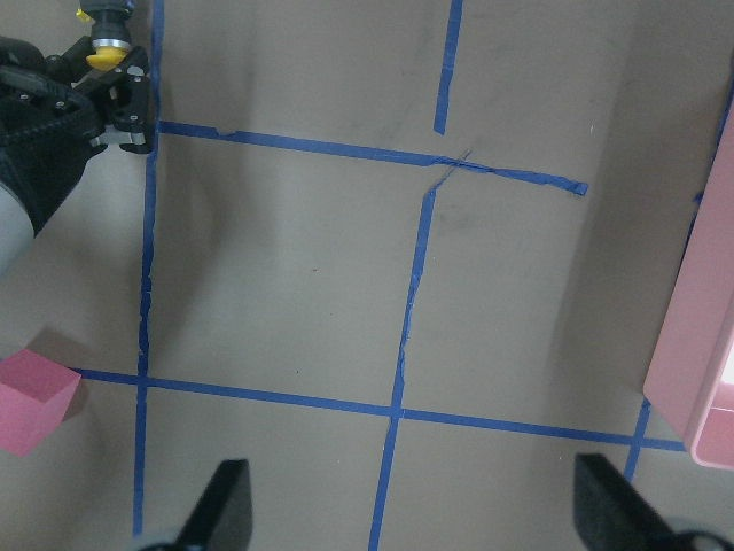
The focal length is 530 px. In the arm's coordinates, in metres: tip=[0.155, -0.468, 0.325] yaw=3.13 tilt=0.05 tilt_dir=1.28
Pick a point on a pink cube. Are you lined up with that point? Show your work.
Pink cube: pixel (37, 387)
Spot straight below the gripper: (388, 281)
Error right in the image ~ -0.315 m
Error up in the image ~ -0.085 m
Image right, in the arm's axes = (cos(yaw), sin(yaw)) = (cos(3.13), sin(3.13)) = (-1.000, 0.012)
Image up, in the arm's axes = (-sin(yaw), cos(yaw)) = (-0.012, -1.000)
Move = error right * image right + error up * image up = -0.315 * (-1.000, 0.012) + (-0.085) * (-0.012, -1.000) = (0.316, 0.081) m
New position = tip + move = (0.155, -0.468) + (0.316, 0.081) = (0.471, -0.387) m
Distance to move = sqrt(0.316**2 + 0.081**2) = 0.326 m
Lined up (within 0.02 m)? 0.326 >= 0.02, so no
